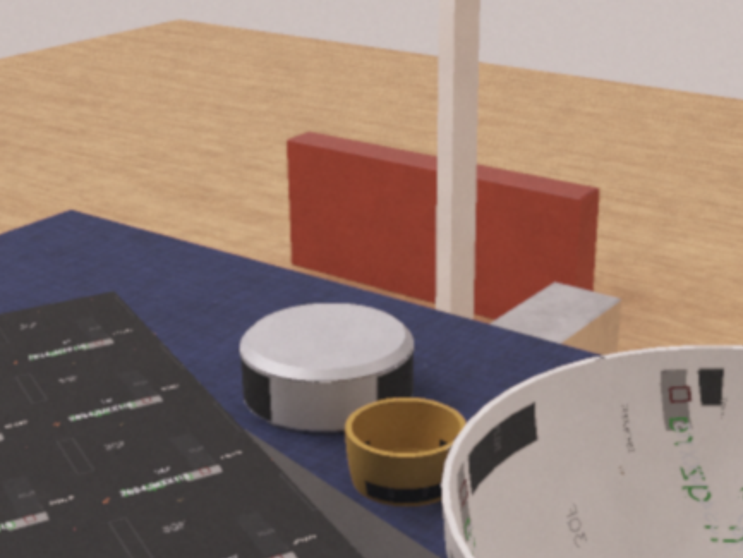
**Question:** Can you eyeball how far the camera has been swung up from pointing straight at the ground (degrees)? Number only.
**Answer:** 68

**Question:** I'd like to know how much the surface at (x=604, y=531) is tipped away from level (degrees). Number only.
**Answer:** 60

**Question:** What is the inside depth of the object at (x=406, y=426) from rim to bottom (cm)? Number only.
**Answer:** 2.3

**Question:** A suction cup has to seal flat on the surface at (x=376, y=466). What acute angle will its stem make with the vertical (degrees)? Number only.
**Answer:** 88

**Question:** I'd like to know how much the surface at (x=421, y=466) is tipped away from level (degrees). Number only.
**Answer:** 89

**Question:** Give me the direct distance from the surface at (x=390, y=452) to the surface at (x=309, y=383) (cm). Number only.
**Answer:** 6.9

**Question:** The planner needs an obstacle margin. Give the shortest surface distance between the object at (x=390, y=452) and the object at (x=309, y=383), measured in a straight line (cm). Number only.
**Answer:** 1.7

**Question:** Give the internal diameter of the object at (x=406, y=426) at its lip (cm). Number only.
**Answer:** 4.8

